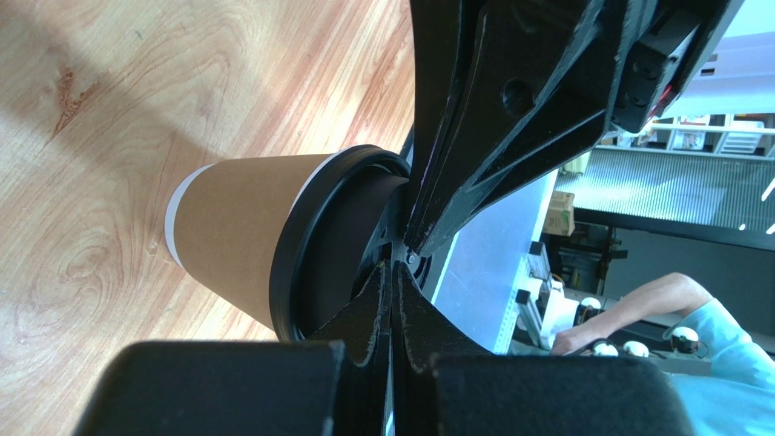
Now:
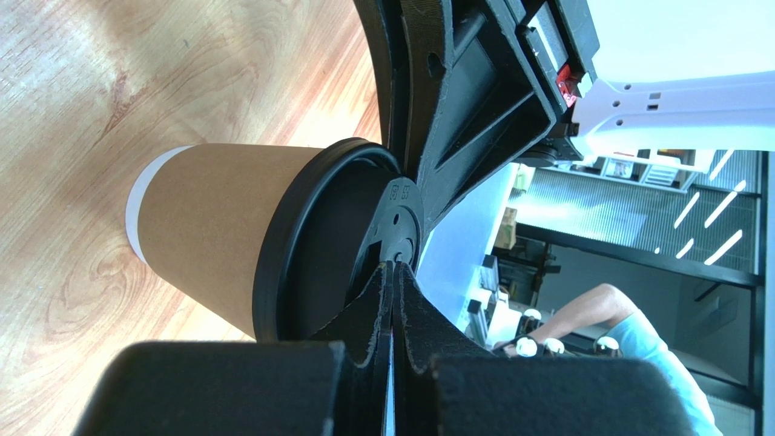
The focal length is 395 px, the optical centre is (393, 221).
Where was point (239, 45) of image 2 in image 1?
[202, 33]
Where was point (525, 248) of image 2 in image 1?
[587, 234]
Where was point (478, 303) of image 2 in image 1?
[527, 292]
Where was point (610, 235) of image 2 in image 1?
[683, 214]
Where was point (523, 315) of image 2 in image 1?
[580, 304]
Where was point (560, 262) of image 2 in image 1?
[627, 246]
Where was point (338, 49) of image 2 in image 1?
[324, 31]
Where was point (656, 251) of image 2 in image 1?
[741, 227]
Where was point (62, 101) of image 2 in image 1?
[0, 101]
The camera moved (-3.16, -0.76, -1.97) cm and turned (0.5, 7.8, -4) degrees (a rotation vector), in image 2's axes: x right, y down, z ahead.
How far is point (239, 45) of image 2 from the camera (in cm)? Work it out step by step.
In image 1: (202, 33)
Lens distortion: small
With the camera's turn undone = (202, 33) rotated by (-0.5, -7.8, 4) degrees = (147, 7)
Shift in x = 147 - 239 = -92 px
Pixels from centre = 147 - 393 = -246 px
Depth = (focal length · move right - pixels from centre · move ahead) / shift = (395 · (-3.16) - (-246) · (-1.97)) / (-92) = (-1248.2 - 484.62) / (-92) = -1732.82 / (-92) = 18.8 cm
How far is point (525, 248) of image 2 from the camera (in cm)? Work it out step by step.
In image 1: (587, 234)
Lens distortion: small
With the camera's turn undone = (587, 234) rotated by (-0.5, -7.8, 4) degrees = (523, 248)
Shift in x = 523 - 525 = -2 px, too small to triangulate
Estimated depth ≈ 458.7 cm
